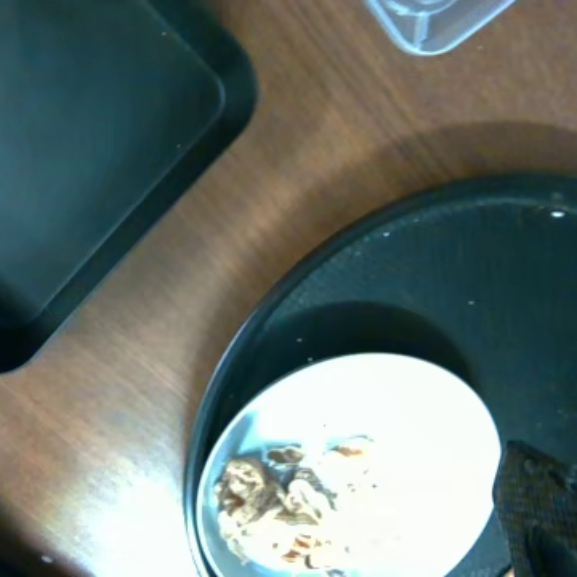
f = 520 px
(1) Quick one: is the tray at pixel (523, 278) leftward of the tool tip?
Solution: no
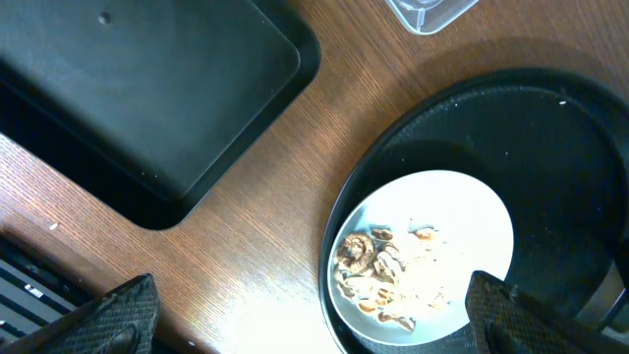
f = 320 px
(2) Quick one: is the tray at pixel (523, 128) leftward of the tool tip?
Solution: no
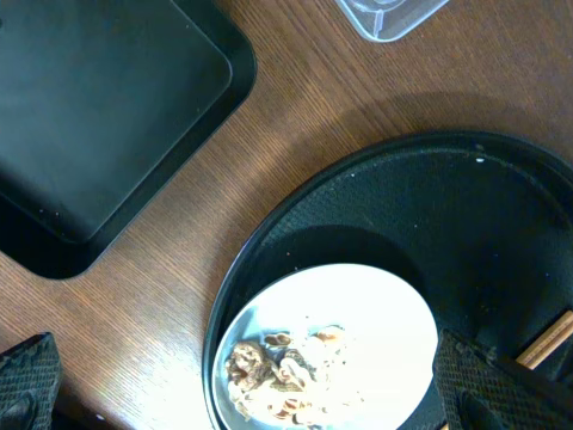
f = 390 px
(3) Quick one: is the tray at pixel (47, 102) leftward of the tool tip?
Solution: yes
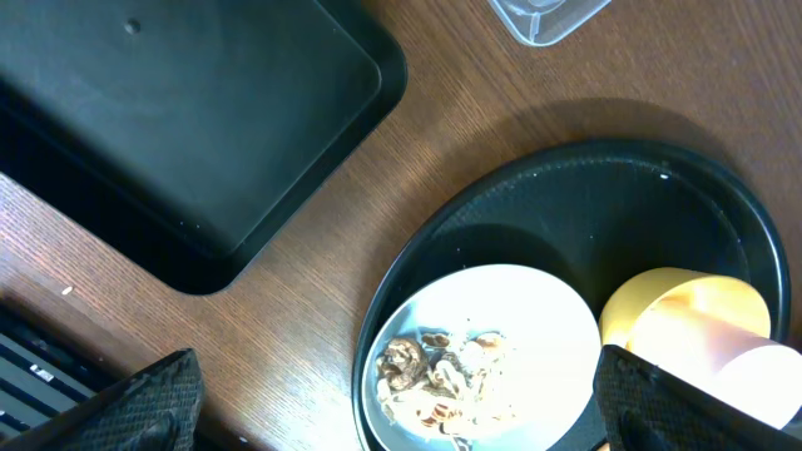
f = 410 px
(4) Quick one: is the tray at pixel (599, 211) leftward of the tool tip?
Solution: no
